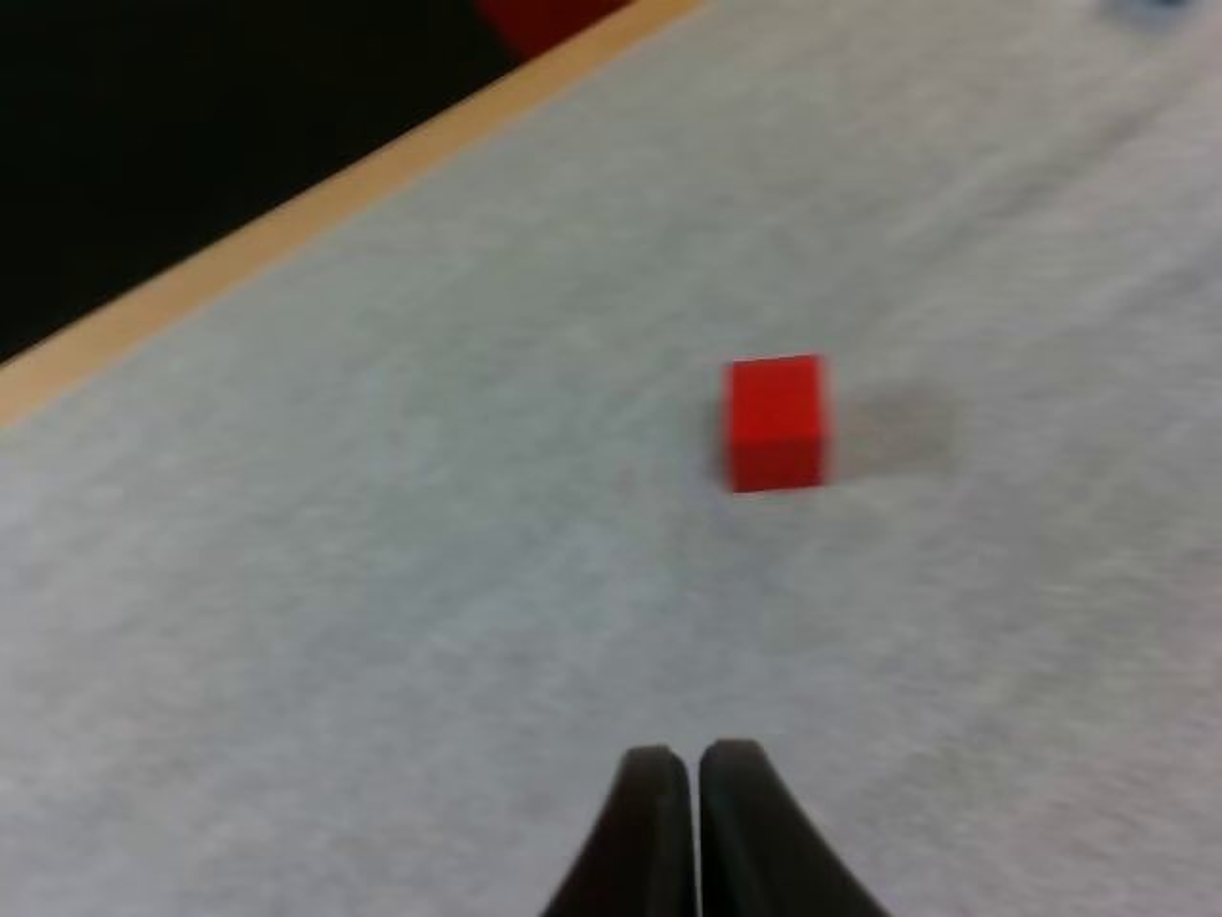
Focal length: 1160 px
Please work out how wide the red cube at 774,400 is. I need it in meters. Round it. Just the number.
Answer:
0.04
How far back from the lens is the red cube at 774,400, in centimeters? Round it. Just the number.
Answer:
44
